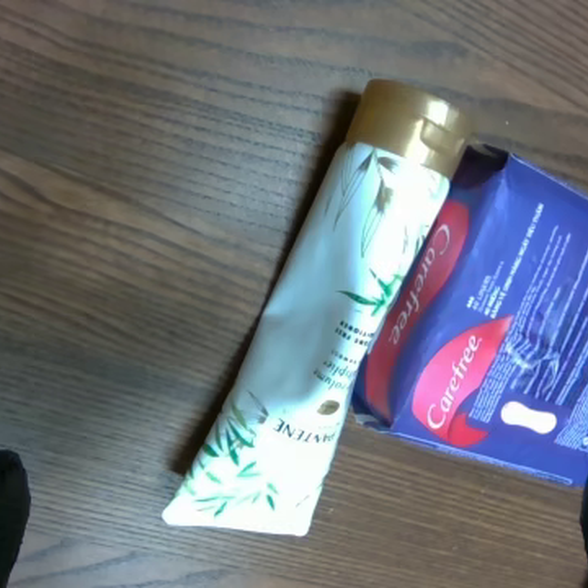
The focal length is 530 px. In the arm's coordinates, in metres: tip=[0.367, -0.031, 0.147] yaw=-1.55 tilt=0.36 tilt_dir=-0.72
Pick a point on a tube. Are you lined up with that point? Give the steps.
Tube: pixel (253, 481)
Where the gripper would land: (212, 306)
Offset right in the picture ≈ 0.013 m
Offset up in the picture ≈ -0.072 m
Picture right, in the arm's axes = (cos(yaw), sin(yaw)) = (cos(-1.55), sin(-1.55)) = (0.021, -1.000)
Picture up, in the arm's axes = (-sin(yaw), cos(yaw)) = (1.000, 0.021)
Move = offset right × picture right + offset up × picture up = 0.013 × (0.021, -1.000) + (-0.072) × (1.000, 0.021) = (-0.072, -0.015) m
Goal = tip + move = (0.367, -0.031) + (-0.072, -0.015) = (0.295, -0.046) m
Length of the move = √((-0.072)² + (-0.015)²) = 0.074 m
Lined up (within 0.02 m)? 0.074 ≥ 0.02, so no
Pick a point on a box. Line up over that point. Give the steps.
Box: pixel (508, 365)
Where the gripper would land: (212, 306)
Offset right in the picture ≈ 0.115 m
Offset up in the picture ≈ -0.017 m
Picture right, in the arm's axes = (cos(yaw), sin(yaw)) = (cos(-1.55), sin(-1.55)) = (0.021, -1.000)
Picture up, in the arm's axes = (-sin(yaw), cos(yaw)) = (1.000, 0.021)
Move = offset right × picture right + offset up × picture up = 0.115 × (0.021, -1.000) + (-0.017) × (1.000, 0.021) = (-0.015, -0.115) m
Goal = tip + move = (0.367, -0.031) + (-0.015, -0.115) = (0.352, -0.146) m
Length of the move = √((-0.015)² + (-0.115)²) = 0.116 m
Lined up to begin with (within 0.02 m)? 0.116 ≥ 0.02, so no
